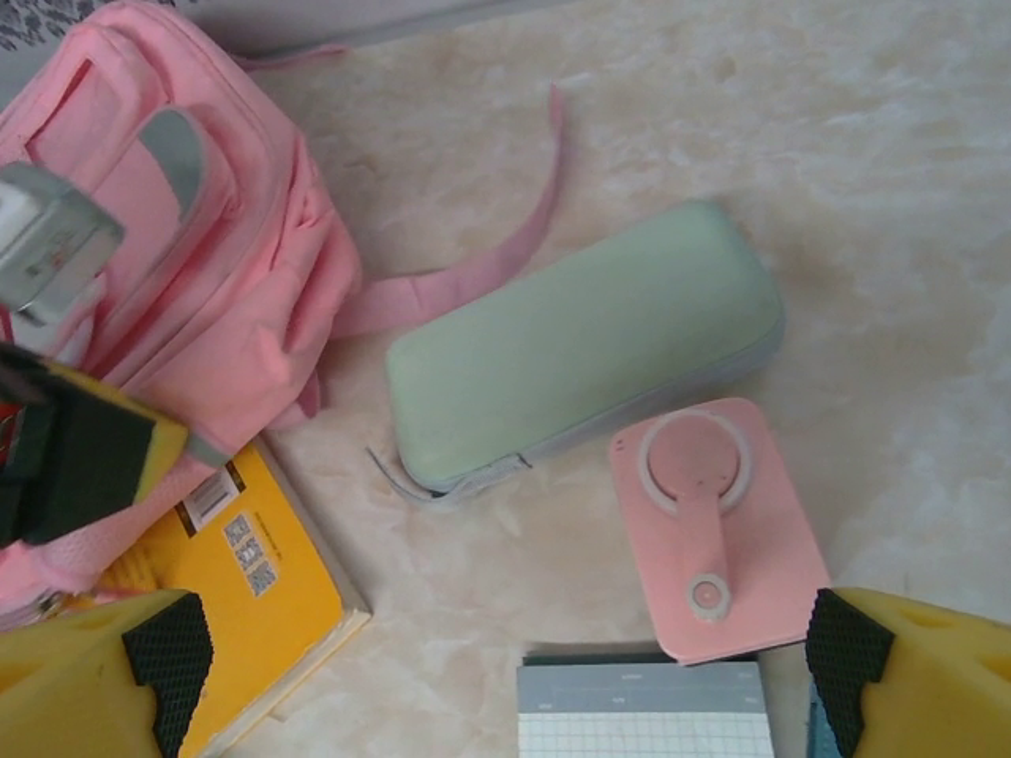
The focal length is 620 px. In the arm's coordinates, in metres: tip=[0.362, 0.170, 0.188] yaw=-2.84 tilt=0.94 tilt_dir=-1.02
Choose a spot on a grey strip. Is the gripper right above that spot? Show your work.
Grey strip: at (605, 687)
Going straight down, the gripper lands at: (647, 660)
Error right in the picture ≈ -0.018 m
Error up in the picture ≈ -0.009 m
Picture right, in the arm's axes = (cos(yaw), sin(yaw)) = (cos(-2.84), sin(-2.84)) = (-0.955, -0.297)
Picture up, in the arm's axes = (-sin(yaw), cos(yaw)) = (0.297, -0.955)
Move = error right × picture right + error up × picture up = -0.018 × (-0.955, -0.297) + (-0.009) × (0.297, -0.955) = (0.015, 0.014) m
Goal = tip + move = (0.362, 0.170) + (0.015, 0.014) = (0.377, 0.184) m
Length of the move = √(0.015² + 0.014²) = 0.021 m
Lined up (within 0.02 m)? 0.021 ≥ 0.02, so no
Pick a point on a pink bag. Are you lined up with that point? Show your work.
Pink bag: at (223, 296)
Going straight down, the gripper lands at: (647, 660)
Error right in the picture ≈ -0.171 m
Error up in the picture ≈ 0.155 m
Picture right, in the arm's axes = (cos(yaw), sin(yaw)) = (cos(-2.84), sin(-2.84)) = (-0.955, -0.297)
Picture up, in the arm's axes = (-sin(yaw), cos(yaw)) = (0.297, -0.955)
Move = error right × picture right + error up × picture up = -0.171 × (-0.955, -0.297) + 0.155 × (0.297, -0.955) = (0.209, -0.097) m
Goal = tip + move = (0.362, 0.170) + (0.209, -0.097) = (0.571, 0.073) m
Length of the move = √(0.209² + (-0.097)²) = 0.230 m
Lined up (within 0.02 m)? 0.230 ≥ 0.02, so no
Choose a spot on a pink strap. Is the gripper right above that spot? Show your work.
Pink strap: at (402, 300)
Going straight down, the gripper lands at: (647, 660)
Error right in the picture ≈ -0.119 m
Error up in the picture ≈ 0.188 m
Picture right, in the arm's axes = (cos(yaw), sin(yaw)) = (cos(-2.84), sin(-2.84)) = (-0.955, -0.297)
Picture up, in the arm's axes = (-sin(yaw), cos(yaw)) = (0.297, -0.955)
Move = error right × picture right + error up × picture up = -0.119 × (-0.955, -0.297) + 0.188 × (0.297, -0.955) = (0.169, -0.144) m
Goal = tip + move = (0.362, 0.170) + (0.169, -0.144) = (0.531, 0.026) m
Length of the move = √(0.169² + (-0.144)²) = 0.222 m
Lined up (within 0.02 m)? 0.222 ≥ 0.02, so no
